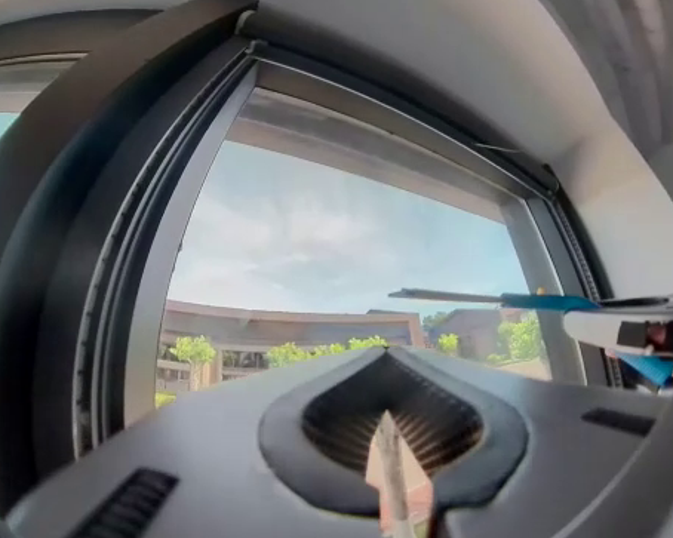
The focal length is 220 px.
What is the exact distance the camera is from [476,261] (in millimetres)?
467

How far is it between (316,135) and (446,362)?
40.3 cm

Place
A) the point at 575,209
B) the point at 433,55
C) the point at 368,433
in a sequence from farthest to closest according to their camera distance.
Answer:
1. the point at 575,209
2. the point at 433,55
3. the point at 368,433

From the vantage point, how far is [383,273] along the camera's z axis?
0.395 meters

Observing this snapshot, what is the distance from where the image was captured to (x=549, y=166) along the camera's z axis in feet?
1.516

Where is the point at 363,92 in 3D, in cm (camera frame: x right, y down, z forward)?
(2.7, -23.6, 24.5)

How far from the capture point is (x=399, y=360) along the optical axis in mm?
92

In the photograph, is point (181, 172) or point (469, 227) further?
point (469, 227)

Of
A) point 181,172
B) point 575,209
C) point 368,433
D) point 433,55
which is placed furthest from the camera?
point 575,209

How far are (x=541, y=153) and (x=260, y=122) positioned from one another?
748 millimetres

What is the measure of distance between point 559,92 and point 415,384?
0.665 metres

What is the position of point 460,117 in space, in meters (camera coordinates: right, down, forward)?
(0.206, -0.262, 0.292)

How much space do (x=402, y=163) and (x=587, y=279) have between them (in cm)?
55.4

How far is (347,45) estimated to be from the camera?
0.909ft

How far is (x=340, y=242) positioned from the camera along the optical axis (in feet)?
1.255

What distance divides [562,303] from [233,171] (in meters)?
0.460

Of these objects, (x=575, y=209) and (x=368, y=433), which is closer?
(x=368, y=433)

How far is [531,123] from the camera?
35.2 centimetres

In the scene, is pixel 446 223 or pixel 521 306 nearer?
pixel 521 306

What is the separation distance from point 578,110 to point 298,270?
77.2 cm

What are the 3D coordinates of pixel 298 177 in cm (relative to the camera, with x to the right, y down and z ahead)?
(-6.9, -15.6, 37.0)

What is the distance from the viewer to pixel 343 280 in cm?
37.1

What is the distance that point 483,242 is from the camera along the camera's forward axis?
487 mm
